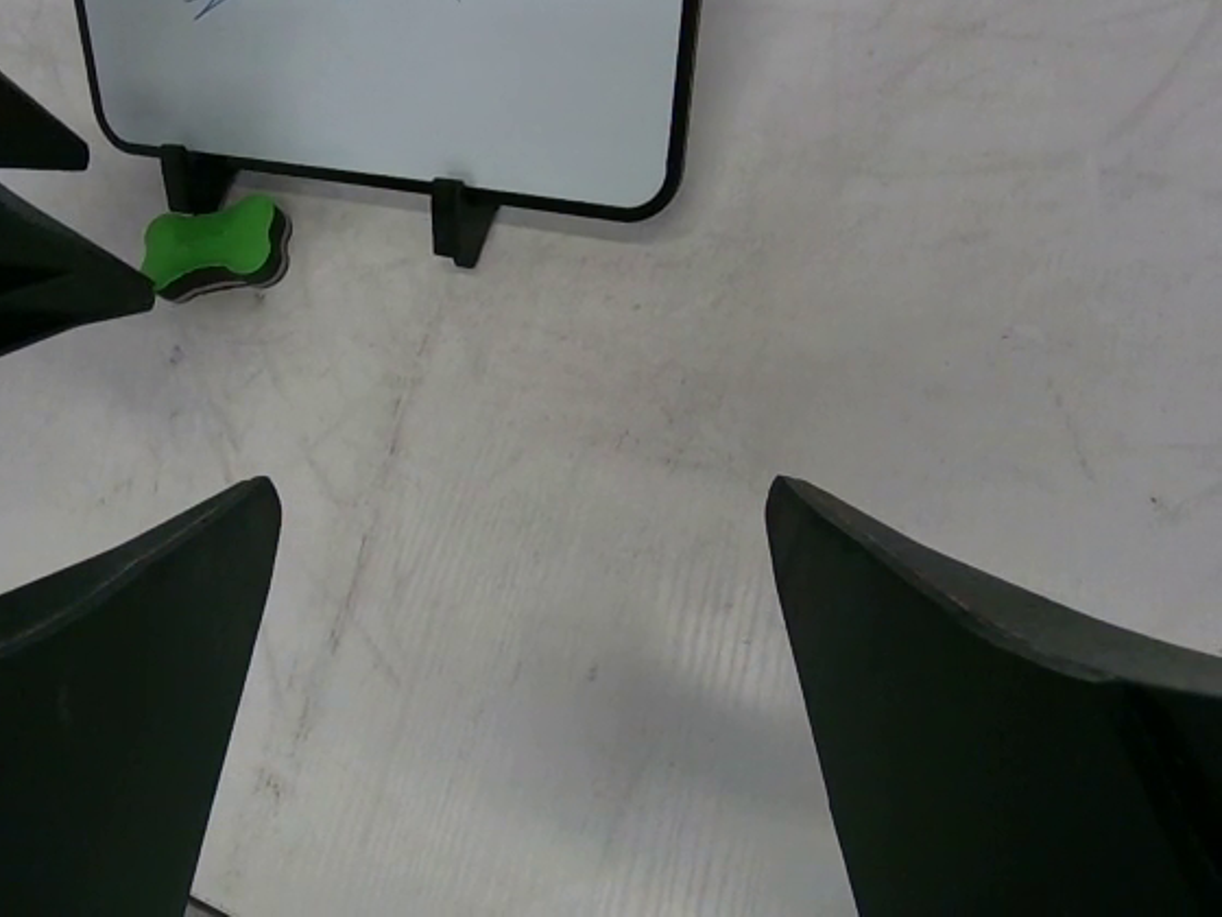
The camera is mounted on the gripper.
Is a whiteboard visible? Reply YES or NO. -> YES.
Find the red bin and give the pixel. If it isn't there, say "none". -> none
Locate the green eraser with one point. If it isn't there, say "none". -> 212,249
